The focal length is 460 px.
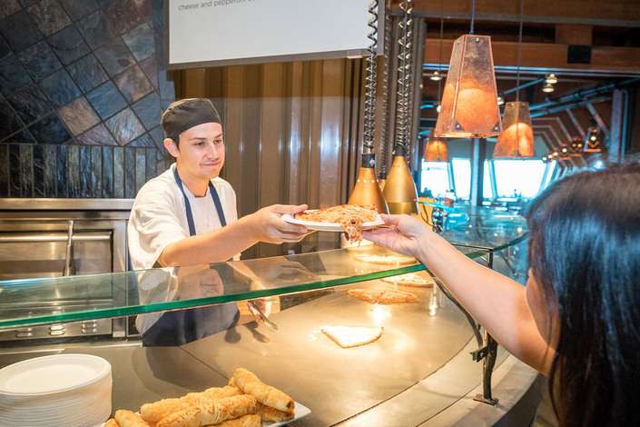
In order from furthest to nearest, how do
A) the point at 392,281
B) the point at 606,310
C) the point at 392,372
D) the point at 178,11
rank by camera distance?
the point at 178,11
the point at 392,281
the point at 392,372
the point at 606,310

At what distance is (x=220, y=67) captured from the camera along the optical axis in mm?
3738

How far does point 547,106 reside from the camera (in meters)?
10.5

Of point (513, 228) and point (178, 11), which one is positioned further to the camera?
point (178, 11)

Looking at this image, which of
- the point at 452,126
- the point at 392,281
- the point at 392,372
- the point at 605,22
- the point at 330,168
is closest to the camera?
the point at 392,372

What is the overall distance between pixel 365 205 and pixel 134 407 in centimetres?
86

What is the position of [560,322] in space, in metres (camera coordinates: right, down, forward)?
(0.41, 0.18, 0.78)

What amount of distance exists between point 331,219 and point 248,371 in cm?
46

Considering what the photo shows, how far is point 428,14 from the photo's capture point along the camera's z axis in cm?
445

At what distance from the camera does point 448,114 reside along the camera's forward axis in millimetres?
2496

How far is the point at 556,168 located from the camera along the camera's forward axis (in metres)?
11.9

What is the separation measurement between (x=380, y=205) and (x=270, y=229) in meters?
0.40

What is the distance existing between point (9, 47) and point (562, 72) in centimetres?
613

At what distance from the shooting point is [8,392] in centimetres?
86

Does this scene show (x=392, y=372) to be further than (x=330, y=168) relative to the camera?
No

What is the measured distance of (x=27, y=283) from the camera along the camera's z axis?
1.01 metres

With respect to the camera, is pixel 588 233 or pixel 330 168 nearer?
pixel 588 233

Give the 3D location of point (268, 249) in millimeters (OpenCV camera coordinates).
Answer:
(-428, 297, 3824)

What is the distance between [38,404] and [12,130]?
416 cm

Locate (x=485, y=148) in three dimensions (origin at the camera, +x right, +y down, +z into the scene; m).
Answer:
(4.46, -1.75, 12.49)

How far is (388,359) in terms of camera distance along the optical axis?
1460 millimetres

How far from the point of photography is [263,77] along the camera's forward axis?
12.0 ft

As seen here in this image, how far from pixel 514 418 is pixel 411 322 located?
457mm
